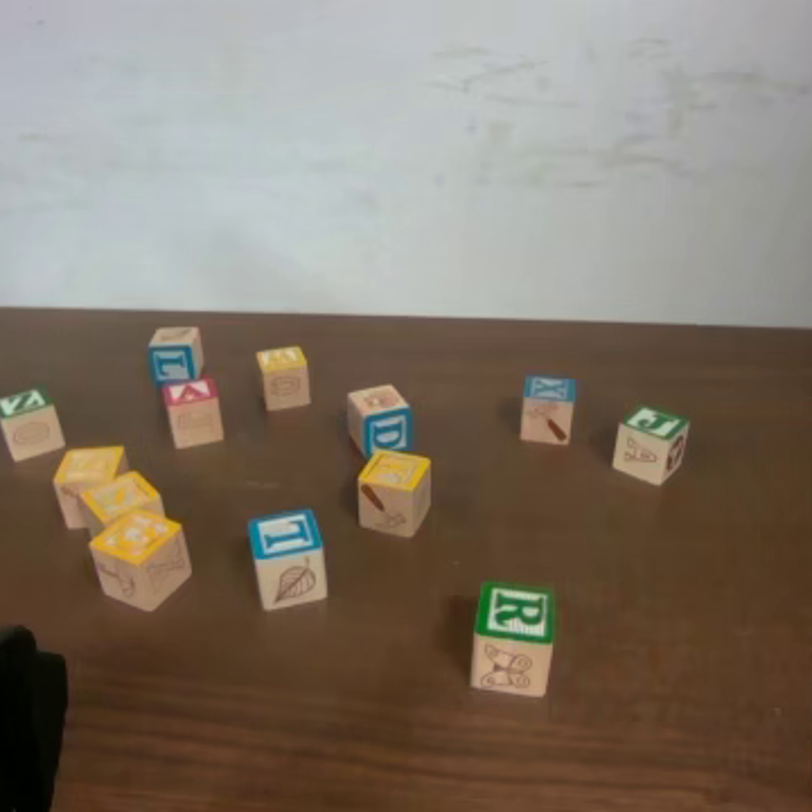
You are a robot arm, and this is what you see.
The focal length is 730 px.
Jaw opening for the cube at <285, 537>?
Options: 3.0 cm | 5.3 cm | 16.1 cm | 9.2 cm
3.0 cm
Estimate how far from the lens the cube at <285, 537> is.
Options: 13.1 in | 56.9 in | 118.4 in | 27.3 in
13.1 in
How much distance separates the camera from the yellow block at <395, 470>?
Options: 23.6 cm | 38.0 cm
38.0 cm
